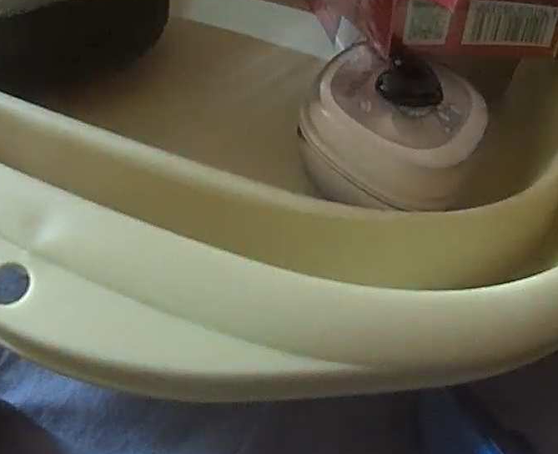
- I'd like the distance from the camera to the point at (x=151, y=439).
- about 0.096 m
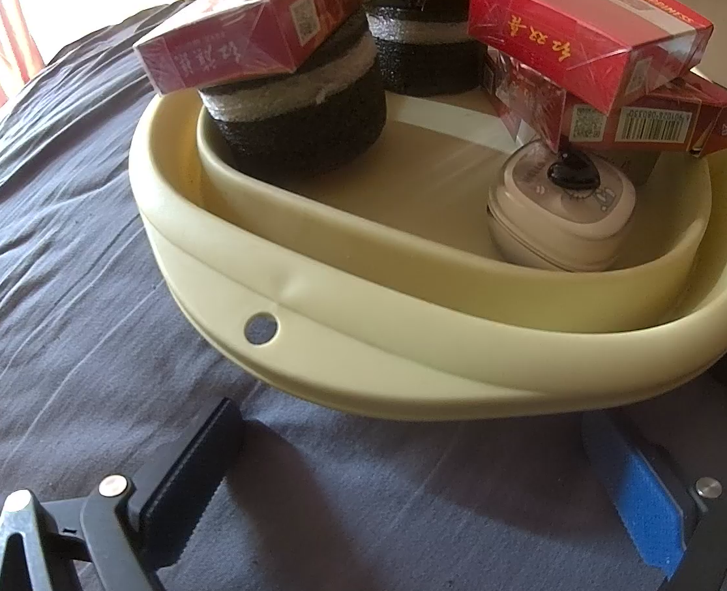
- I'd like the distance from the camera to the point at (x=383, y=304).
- about 0.067 m
